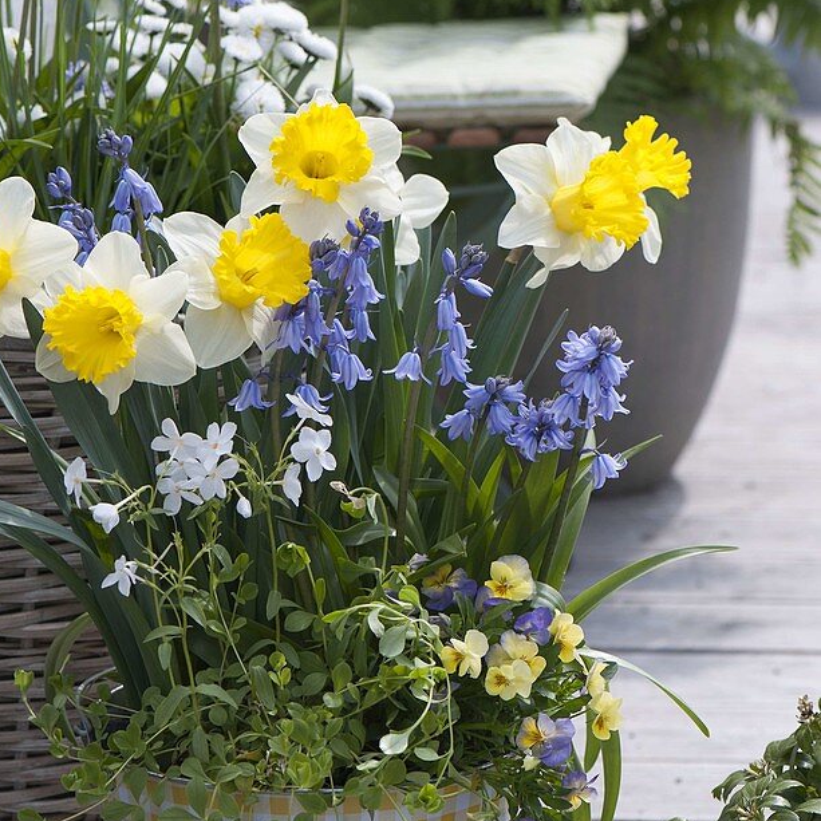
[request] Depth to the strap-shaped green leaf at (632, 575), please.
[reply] About 137.6 cm
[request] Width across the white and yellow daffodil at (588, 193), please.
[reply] About 9.8 cm
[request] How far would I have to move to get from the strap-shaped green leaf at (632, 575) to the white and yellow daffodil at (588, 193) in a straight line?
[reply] About 22.1 cm
